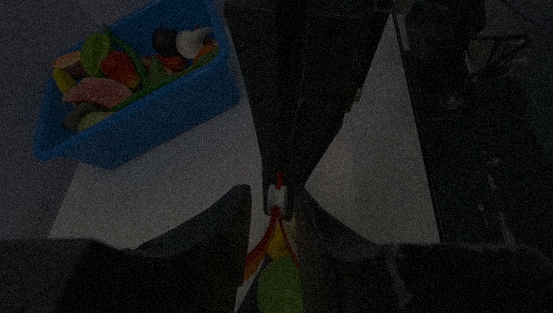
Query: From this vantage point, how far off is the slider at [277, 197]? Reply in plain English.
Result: The distance from the camera to the slider at [277, 197] is 16 cm.
